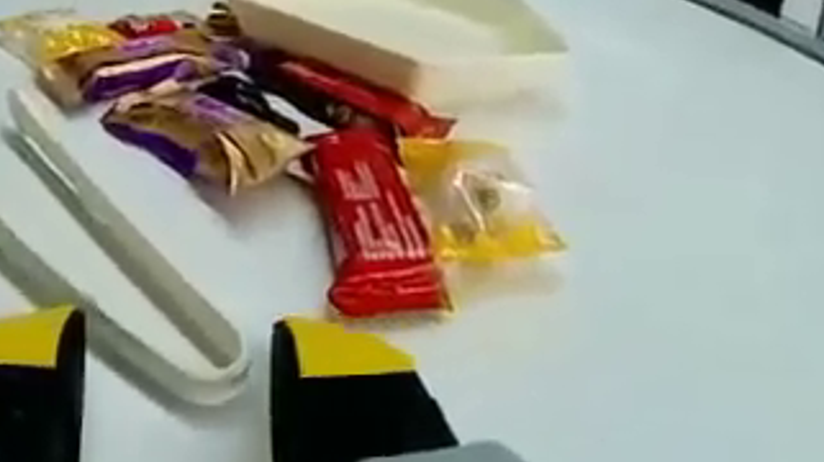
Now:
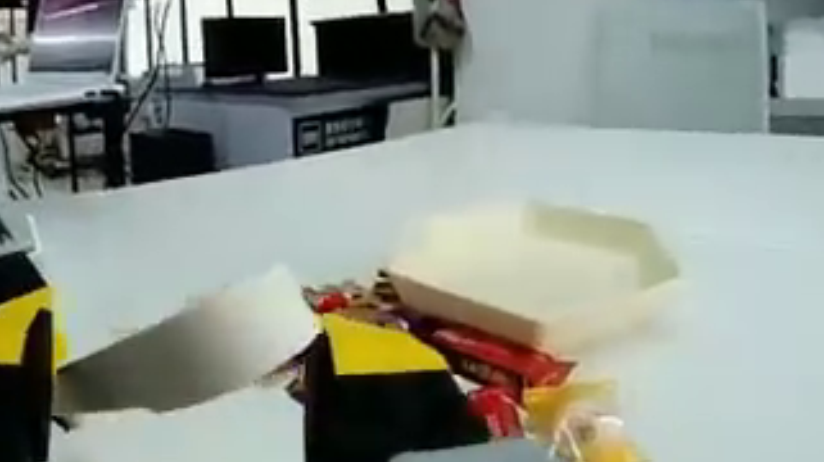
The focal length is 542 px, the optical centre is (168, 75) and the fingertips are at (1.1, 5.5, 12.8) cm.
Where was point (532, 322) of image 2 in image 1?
[405, 59]
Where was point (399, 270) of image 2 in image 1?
out of view
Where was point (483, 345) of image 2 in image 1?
[343, 85]
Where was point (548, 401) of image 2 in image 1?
[430, 155]
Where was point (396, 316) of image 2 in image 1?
[236, 49]
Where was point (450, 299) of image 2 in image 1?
[303, 27]
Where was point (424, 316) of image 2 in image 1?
[269, 49]
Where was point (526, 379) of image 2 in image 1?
[399, 127]
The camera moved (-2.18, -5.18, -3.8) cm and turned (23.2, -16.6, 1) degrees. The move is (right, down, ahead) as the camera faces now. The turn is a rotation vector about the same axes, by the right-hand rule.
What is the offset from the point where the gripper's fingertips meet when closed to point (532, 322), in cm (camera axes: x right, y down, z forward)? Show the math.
Match in image 1: (405, 59)
Lens distortion: too large to triangulate
Depth ≈ 20.2 cm
Right of the camera ≈ 17.9 cm
Down from the camera ≈ 12.1 cm
Offset = (right, down, depth) - fingertips = (17.9, 12.1, 20.2) - (1.1, 5.5, 12.8) = (16.8, 6.6, 7.4) cm
If I closed now, would that point be between the fingertips? no
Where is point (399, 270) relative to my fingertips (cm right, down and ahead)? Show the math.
Match in image 1: out of view, so can't triangulate
Depth ≈ 29.9 cm
Right of the camera ≈ 14.3 cm
Down from the camera ≈ 12.1 cm
Offset = (right, down, depth) - fingertips = (14.3, 12.1, 29.9) - (1.1, 5.5, 12.8) = (13.2, 6.6, 17.1) cm
If I closed now, would that point be between the fingertips? no
